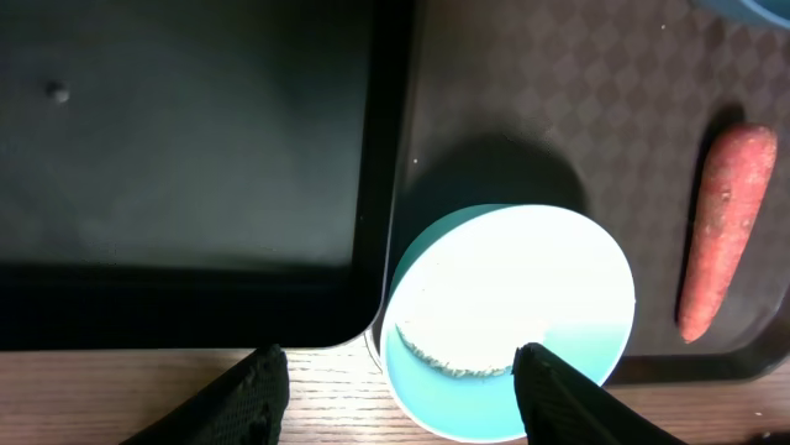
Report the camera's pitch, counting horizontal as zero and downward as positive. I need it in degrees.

66 deg.

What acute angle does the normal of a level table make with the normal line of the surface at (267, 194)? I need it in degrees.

4 deg.

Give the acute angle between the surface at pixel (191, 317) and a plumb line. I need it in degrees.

3 deg.

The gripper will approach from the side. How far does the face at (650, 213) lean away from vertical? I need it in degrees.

85 deg.

